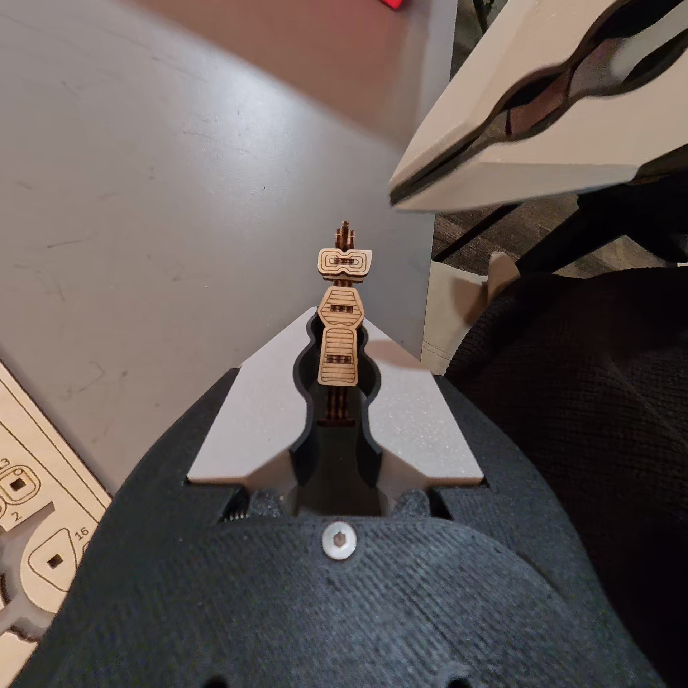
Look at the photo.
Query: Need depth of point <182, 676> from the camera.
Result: 37 mm, roughly.
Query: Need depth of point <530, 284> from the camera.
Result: 279 mm, roughly.
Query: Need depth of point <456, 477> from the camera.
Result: 64 mm, roughly.
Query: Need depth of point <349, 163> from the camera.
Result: 188 mm, roughly.
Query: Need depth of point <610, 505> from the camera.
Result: 146 mm, roughly.
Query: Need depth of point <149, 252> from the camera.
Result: 132 mm, roughly.
